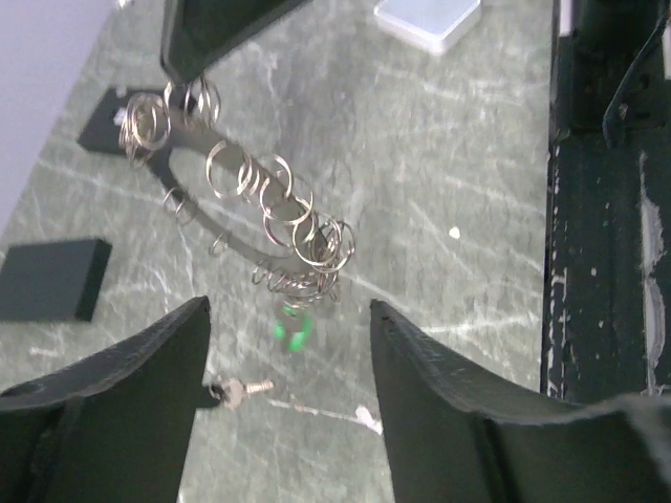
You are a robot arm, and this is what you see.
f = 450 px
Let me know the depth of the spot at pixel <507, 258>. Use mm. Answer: It's roughly 386 mm from the lens.
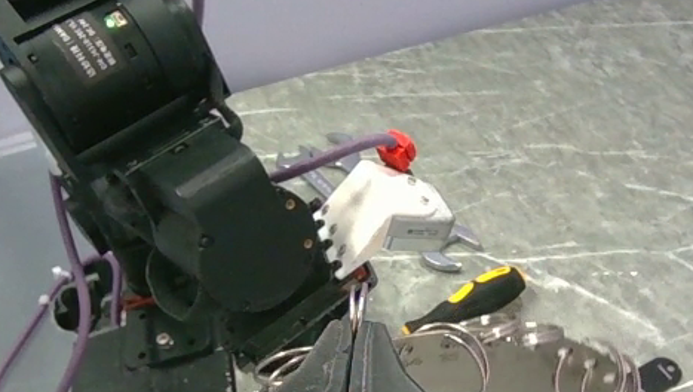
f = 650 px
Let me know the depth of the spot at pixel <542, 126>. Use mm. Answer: It's roughly 641 mm from the lens.
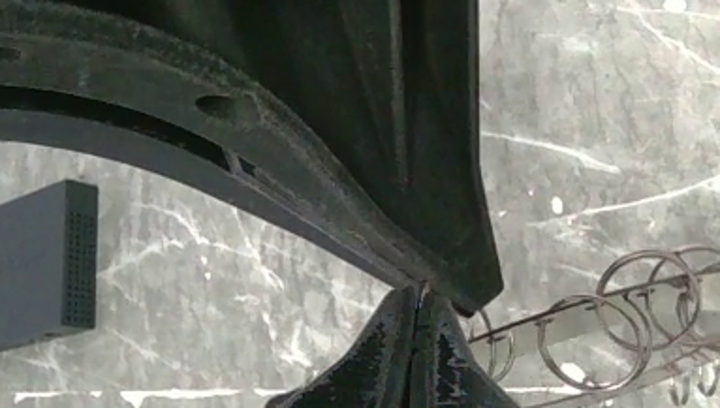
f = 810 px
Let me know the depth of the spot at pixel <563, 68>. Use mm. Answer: It's roughly 385 mm from the lens.
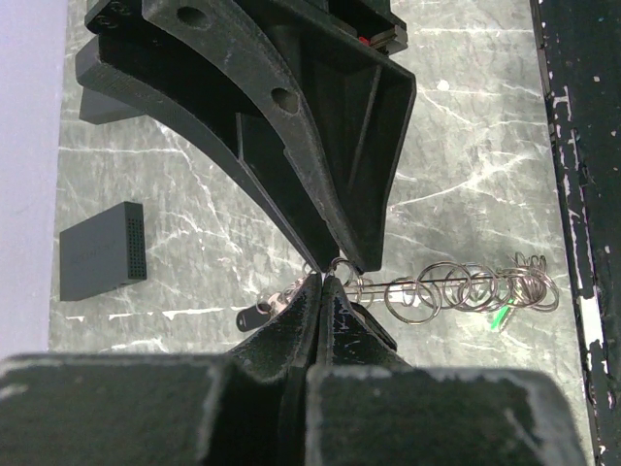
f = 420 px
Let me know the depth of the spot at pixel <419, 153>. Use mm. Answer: It's roughly 345 mm from the lens.
